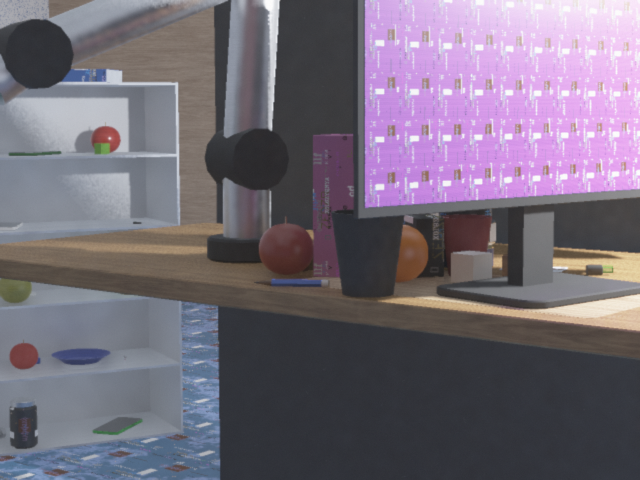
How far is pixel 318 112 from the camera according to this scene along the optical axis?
92.39 inches

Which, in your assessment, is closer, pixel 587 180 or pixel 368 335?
pixel 587 180

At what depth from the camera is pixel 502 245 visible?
6.703 feet

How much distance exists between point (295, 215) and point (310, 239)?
73.4 cm

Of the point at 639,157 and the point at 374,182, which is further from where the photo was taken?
the point at 639,157

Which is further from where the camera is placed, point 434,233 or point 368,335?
point 368,335

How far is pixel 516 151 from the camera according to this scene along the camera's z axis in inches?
56.88

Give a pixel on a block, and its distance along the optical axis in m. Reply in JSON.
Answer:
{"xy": [470, 266], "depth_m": 1.579}

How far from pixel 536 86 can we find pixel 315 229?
367mm

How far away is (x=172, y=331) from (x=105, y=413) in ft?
1.140

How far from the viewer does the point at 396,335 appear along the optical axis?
7.466 ft

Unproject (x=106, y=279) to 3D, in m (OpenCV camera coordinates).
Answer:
(-0.300, 0.055, 1.733)

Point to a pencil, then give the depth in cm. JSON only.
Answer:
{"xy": [295, 283], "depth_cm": 155.7}

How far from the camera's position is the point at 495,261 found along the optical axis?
1.824 metres

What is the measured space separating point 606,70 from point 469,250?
29.2 centimetres

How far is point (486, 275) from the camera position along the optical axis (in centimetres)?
159.6

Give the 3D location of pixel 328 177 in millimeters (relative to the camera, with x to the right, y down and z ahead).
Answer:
(11, -83, 1640)

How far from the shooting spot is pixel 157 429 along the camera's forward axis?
334.0cm

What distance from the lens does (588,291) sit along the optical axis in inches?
56.85
